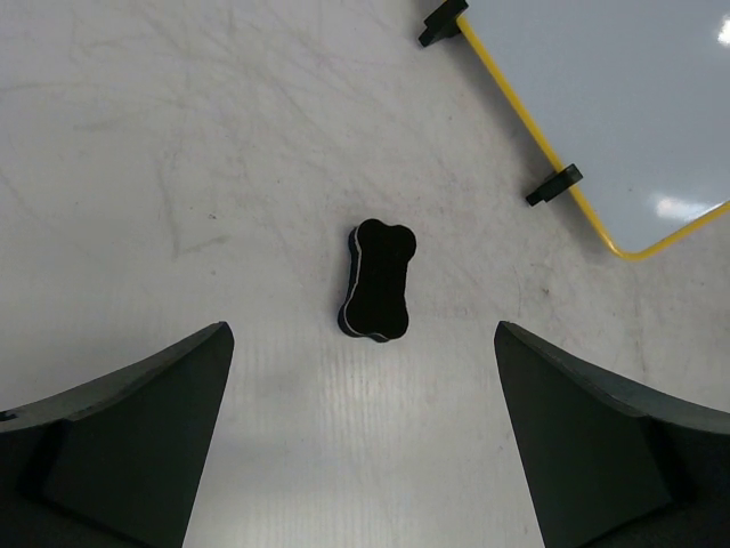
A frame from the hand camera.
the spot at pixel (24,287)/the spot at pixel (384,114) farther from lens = spot at pixel (384,114)
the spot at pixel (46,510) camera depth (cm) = 6.7
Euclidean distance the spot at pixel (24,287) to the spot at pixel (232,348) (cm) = 14.1
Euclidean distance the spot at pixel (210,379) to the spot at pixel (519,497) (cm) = 24.5
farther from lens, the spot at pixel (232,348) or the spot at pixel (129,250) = spot at pixel (129,250)
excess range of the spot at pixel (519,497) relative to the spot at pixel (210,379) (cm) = 16.1
